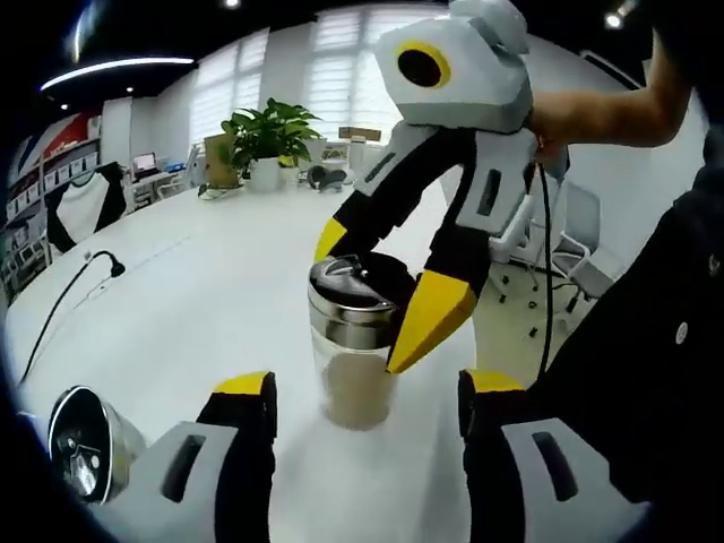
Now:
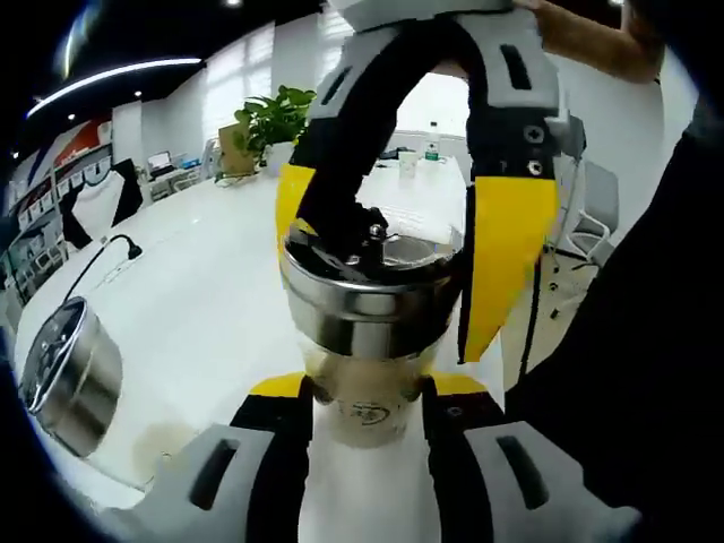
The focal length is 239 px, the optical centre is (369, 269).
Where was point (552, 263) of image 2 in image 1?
[531, 281]
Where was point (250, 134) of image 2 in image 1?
[235, 147]
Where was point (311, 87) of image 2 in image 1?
[299, 102]
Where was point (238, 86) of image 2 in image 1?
[227, 91]
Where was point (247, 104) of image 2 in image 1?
[234, 115]
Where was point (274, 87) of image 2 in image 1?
[262, 97]
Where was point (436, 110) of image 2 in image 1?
hidden
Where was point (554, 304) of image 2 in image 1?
[533, 322]
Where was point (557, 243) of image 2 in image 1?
[536, 262]
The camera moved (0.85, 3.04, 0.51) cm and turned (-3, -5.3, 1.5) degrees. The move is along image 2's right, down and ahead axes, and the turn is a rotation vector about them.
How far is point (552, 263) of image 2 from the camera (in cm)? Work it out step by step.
Same point in image 1: (531, 281)
Lens distortion: too large to triangulate
Depth by eye: about 182.0 cm
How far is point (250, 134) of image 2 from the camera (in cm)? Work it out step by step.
Same point in image 1: (235, 147)
Lens distortion: too large to triangulate
Depth by eye: about 72.1 cm
